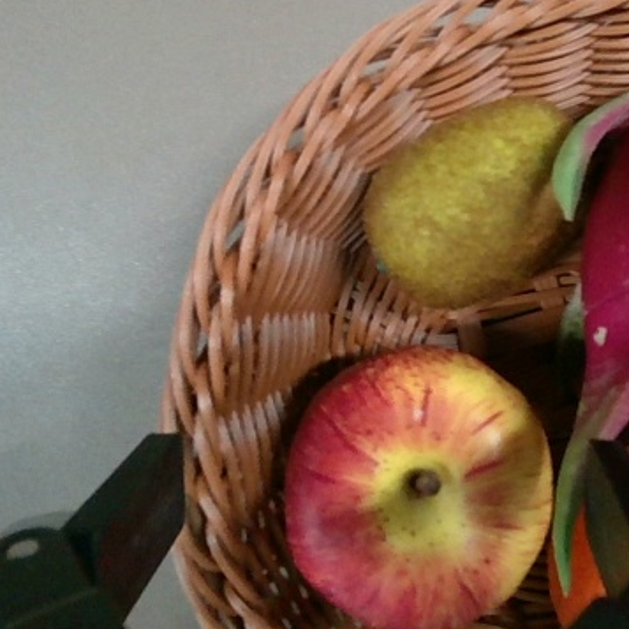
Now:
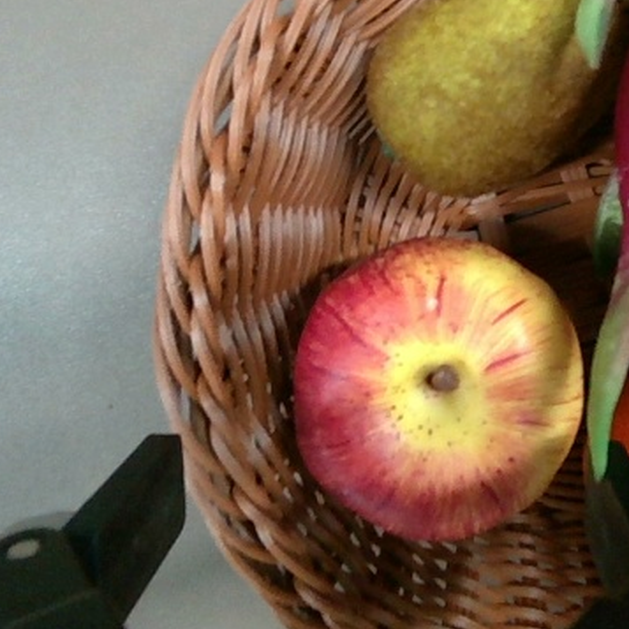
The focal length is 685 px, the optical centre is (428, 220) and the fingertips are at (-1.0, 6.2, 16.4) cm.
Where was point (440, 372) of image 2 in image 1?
[424, 478]
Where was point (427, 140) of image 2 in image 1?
[420, 263]
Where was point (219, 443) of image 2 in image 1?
[213, 539]
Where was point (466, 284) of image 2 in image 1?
[449, 397]
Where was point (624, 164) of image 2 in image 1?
[591, 302]
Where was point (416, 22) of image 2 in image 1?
[412, 158]
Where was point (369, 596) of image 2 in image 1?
out of view
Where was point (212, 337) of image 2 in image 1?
[213, 439]
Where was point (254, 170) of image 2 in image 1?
[259, 284]
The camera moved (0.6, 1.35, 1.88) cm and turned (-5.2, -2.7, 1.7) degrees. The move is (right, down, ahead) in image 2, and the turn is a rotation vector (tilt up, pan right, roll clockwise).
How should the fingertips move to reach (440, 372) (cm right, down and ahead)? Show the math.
Same point in image 1: (424, 478)
Lens distortion: small
With the camera's turn undone = (424, 478) rotated by (5.2, 2.7, -1.7) degrees = (462, 409)
Shift in y = 409 - 372 = 37 px
Pixels from centre = 409 - 220 = 189 px
Depth = (focal length × move down - pixels from centre × move ahead) / shift = (685 × 1.35 - 189 × 1.88) / 37 = (924.75 - 355.32) / 37 = 569.43 / 37 = 15.4 cm
Right of the camera = (x - centre x) × depth / focal length = (440 - 428) × 15.4 / 685 = 0.3 cm
Down from the camera = (y - centre y) × depth / focal length = (372 - 220) × 15.4 / 685 = 3.4 cm
Offset = (right, down, depth) - fingertips = (0.3, 3.4, 15.4) - (-1.0, 6.2, 16.4) = (1.3, -2.8, -1.0) cm
Between the fingers? no
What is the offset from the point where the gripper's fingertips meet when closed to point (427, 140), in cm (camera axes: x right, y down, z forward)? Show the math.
Same point in image 1: (420, 263)
Lens distortion: small
With the camera's turn undone = (420, 263) rotated by (5.2, 2.7, -1.7) degrees = (453, 201)
Shift in y = 201 - 140 = 61 px
Pixels from centre = 201 - 220 = -19 px
Depth = (focal length × move down - pixels from centre × move ahead) / shift = (685 × 1.35 - (-19) × 1.88) / 61 = (924.75 - (-35.72)) / 61 = 960.47 / 61 = 15.7 cm
Right of the camera = (x - centre x) × depth / focal length = (427 - 428) × 15.7 / 685 = 0.0 cm
Down from the camera = (y - centre y) × depth / focal length = (140 - 220) × 15.7 / 685 = -1.8 cm
Offset = (right, down, depth) - fingertips = (0.0, -1.8, 15.7) - (-1.0, 6.2, 16.4) = (1.0, -8.0, -0.7) cm
Between the fingers? no
